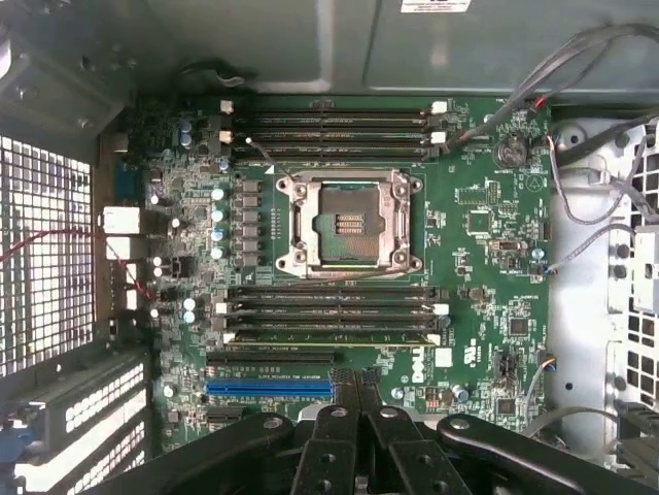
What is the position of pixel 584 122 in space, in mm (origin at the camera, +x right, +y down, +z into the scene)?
(194, -99, 303)

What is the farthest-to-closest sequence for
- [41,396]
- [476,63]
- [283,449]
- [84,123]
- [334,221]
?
[334,221], [476,63], [84,123], [41,396], [283,449]

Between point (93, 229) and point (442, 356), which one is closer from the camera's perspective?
point (93, 229)

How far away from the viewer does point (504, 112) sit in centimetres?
23.1

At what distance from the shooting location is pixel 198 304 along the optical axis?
0.29 m

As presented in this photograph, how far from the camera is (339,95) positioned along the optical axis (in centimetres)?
28.7

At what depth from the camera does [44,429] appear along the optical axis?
0.19 m

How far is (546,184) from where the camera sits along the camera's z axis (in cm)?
28.7

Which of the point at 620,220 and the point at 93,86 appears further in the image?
the point at 620,220

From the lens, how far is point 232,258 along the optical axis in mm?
290

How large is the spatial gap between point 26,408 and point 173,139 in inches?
7.38

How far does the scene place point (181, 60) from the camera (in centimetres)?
24.3

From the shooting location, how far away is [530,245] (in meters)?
0.29

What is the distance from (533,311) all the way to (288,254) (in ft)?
0.59

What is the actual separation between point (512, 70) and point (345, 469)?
0.849ft

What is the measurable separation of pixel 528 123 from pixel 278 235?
7.64 inches

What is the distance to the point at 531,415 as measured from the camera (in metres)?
0.29

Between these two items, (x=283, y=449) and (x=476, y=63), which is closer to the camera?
(x=283, y=449)

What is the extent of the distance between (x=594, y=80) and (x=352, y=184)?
172 millimetres

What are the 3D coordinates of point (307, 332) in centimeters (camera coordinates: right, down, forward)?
(-1.5, 5.7, 29.0)

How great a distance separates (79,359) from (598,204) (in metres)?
0.37

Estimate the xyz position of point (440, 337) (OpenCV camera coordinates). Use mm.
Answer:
(77, 58, 278)

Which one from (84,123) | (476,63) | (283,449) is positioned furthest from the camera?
(476,63)
